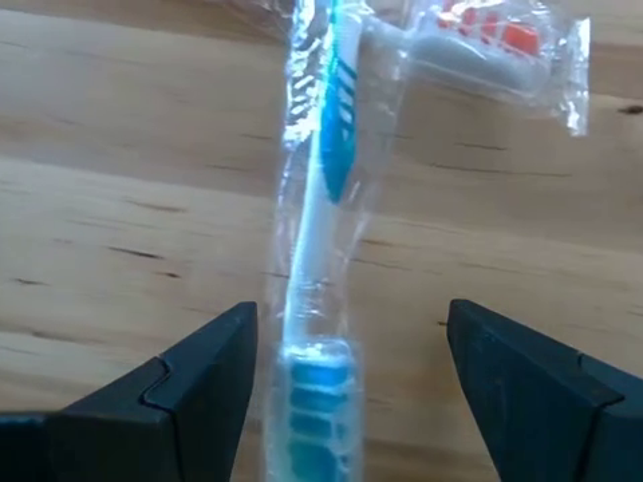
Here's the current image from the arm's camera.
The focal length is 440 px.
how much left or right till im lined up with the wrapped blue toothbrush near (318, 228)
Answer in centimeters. Left: 1.1cm.
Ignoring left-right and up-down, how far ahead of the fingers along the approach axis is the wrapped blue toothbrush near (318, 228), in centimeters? Around 1.0cm.
